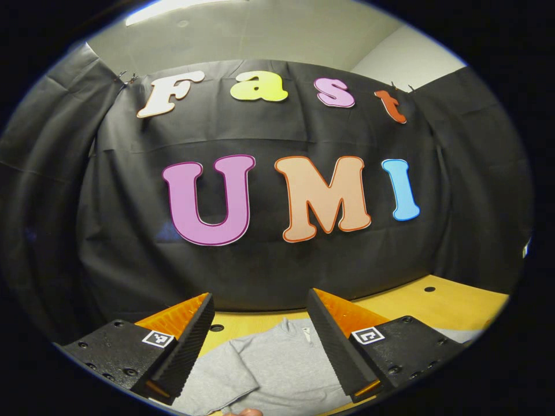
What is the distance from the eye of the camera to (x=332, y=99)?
2.210 ft

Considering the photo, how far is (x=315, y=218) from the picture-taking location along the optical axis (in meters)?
0.60

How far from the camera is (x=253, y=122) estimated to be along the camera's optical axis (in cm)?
61.0

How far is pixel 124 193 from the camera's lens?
0.50 meters

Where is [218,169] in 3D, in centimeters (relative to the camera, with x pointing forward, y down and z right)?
(56.8, -14.3, -19.1)

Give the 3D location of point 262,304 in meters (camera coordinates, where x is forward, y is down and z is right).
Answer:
(0.582, 0.396, -0.045)

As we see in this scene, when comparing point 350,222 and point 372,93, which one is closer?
point 350,222

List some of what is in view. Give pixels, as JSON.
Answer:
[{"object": "table", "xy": [438, 305]}, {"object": "garment", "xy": [282, 370]}]

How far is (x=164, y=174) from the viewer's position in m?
0.54

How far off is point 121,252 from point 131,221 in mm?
142

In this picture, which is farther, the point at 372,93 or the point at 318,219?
the point at 372,93

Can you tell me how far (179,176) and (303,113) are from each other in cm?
54.3

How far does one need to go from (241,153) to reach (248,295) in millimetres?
555

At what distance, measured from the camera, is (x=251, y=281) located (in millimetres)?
577

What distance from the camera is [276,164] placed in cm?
59.8

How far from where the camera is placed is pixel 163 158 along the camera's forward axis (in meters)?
0.55

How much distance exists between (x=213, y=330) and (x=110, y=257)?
47.9cm
